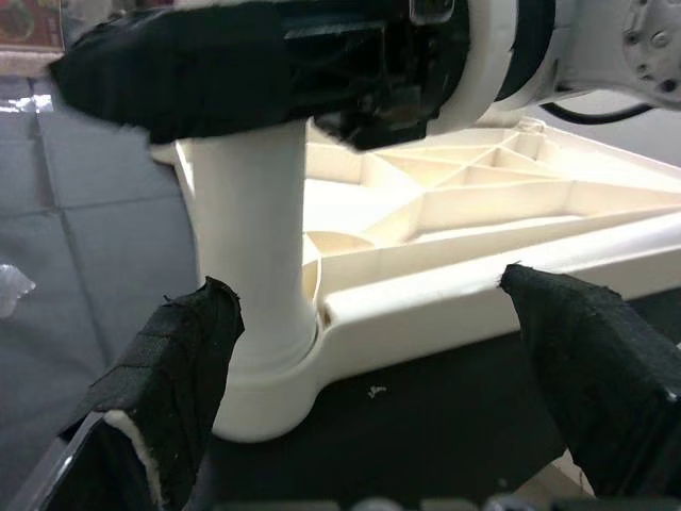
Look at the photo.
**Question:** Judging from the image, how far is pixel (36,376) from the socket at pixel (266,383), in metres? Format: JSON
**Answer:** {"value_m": 0.113}

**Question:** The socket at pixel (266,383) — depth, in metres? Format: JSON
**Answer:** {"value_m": 0.160}

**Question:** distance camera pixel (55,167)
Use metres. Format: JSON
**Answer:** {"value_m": 0.395}

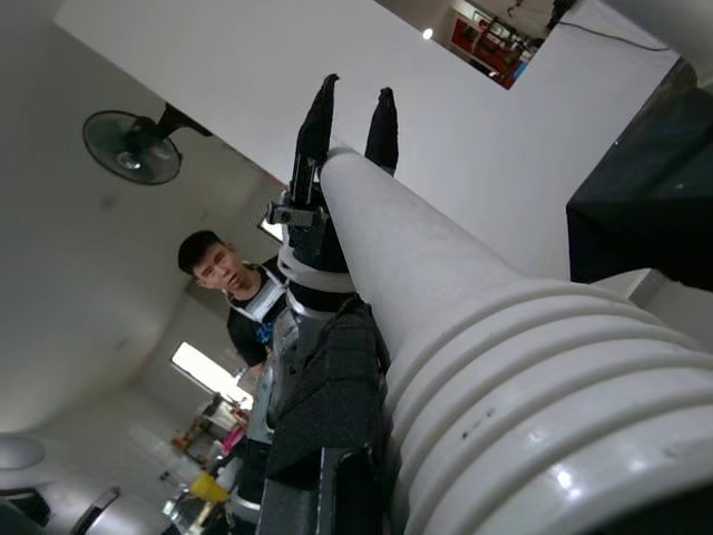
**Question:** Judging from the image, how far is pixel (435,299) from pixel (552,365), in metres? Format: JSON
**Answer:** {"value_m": 0.022}

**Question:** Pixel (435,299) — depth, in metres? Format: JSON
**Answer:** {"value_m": 0.081}

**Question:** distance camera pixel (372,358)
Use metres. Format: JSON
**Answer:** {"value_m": 0.076}

